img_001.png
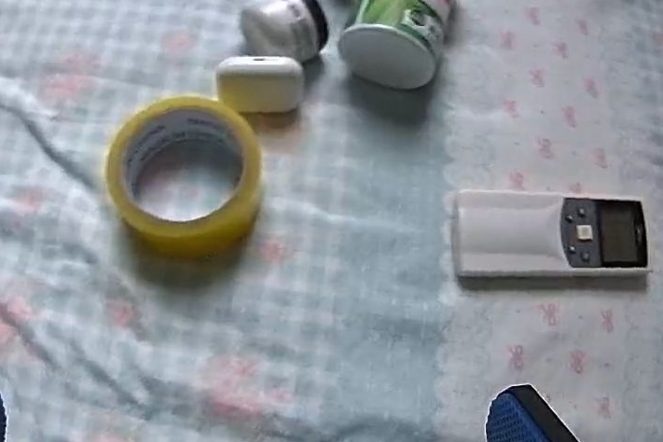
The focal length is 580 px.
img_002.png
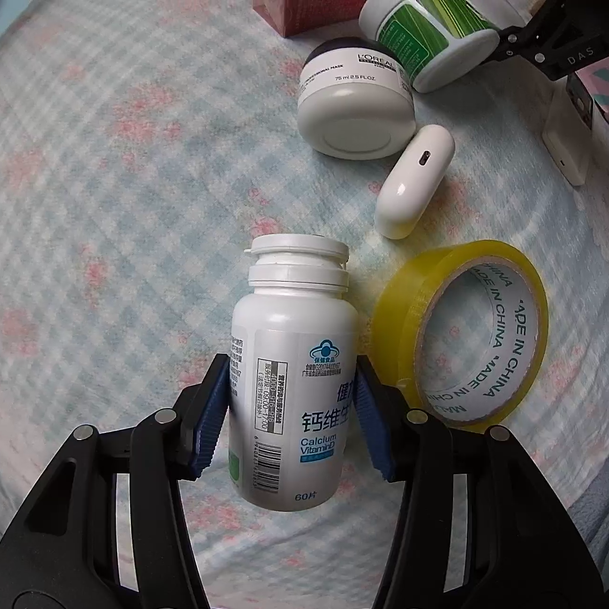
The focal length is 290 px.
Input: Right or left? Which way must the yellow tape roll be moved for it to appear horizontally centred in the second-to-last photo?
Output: Right.
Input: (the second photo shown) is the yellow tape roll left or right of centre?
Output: Right.
